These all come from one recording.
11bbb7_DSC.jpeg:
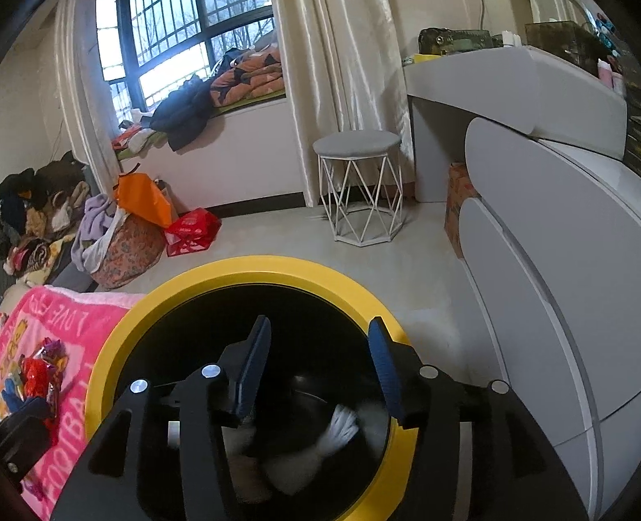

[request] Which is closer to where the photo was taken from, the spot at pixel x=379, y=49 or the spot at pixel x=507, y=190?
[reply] The spot at pixel x=507, y=190
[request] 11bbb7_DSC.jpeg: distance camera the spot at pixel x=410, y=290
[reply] 85.6 cm
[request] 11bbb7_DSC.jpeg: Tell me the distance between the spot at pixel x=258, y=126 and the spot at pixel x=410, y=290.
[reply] 107.8 cm
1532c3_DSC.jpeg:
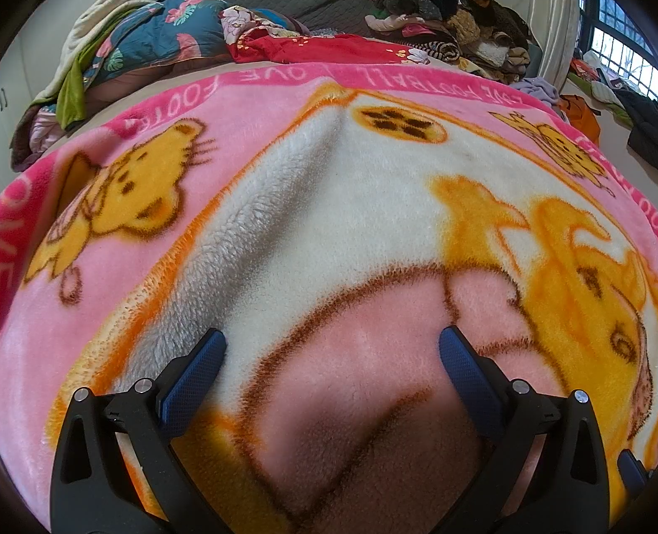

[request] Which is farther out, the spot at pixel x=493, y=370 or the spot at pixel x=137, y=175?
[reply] The spot at pixel x=137, y=175
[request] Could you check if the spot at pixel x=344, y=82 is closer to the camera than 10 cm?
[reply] Nope
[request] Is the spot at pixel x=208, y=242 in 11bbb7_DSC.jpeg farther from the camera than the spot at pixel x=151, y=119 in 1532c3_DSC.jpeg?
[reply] Yep
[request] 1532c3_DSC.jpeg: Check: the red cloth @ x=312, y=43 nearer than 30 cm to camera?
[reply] Nope
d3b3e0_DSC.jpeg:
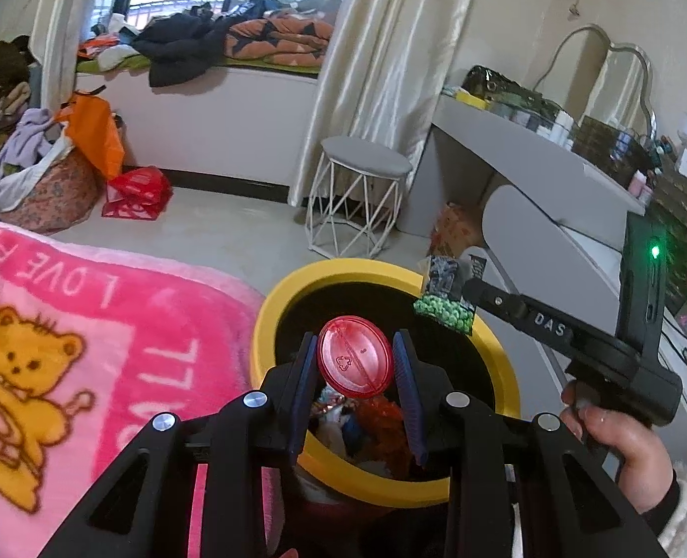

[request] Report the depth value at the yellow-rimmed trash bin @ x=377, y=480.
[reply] 17.1 cm
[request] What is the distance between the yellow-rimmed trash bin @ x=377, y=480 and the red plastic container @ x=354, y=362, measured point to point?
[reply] 12.1 cm
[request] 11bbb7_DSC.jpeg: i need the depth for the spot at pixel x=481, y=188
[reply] 44.8 cm
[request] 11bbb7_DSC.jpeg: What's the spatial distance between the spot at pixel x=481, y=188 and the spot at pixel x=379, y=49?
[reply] 82.5 cm
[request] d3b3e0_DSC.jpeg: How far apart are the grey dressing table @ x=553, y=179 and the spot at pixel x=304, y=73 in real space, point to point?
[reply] 108.7 cm
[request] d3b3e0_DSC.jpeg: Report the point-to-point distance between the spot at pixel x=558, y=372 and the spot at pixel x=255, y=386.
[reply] 53.3 cm
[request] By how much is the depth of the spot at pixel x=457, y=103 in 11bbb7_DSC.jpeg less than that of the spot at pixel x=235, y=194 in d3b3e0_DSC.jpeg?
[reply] 100.4 cm
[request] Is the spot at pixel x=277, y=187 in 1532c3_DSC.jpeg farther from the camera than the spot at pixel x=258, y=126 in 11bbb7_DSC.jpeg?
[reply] Nope
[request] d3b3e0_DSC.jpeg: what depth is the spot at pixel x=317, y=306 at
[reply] 32.3 cm
